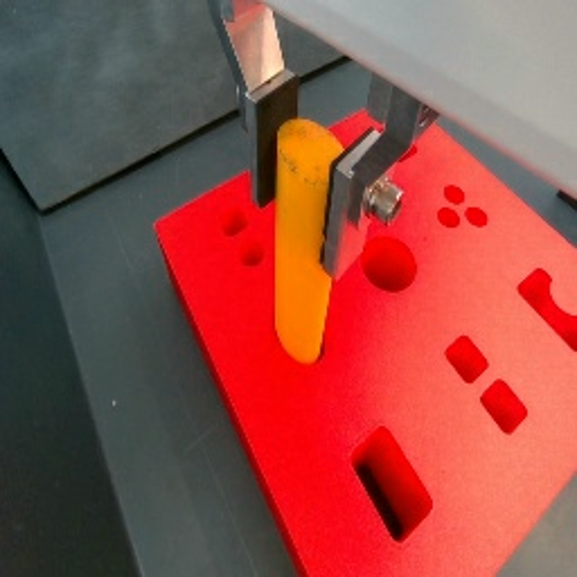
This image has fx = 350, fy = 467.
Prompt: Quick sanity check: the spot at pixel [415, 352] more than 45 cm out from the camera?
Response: No

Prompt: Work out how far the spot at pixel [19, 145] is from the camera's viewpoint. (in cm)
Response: ~30.0 cm

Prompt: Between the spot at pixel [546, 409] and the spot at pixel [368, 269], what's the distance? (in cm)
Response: ~11.7 cm

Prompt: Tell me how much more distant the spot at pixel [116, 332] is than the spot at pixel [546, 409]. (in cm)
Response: ~8.0 cm

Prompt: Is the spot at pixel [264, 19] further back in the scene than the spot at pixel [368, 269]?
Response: No

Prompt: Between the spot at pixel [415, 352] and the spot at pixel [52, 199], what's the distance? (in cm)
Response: ~31.6 cm

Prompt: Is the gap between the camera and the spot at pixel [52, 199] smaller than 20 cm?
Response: No

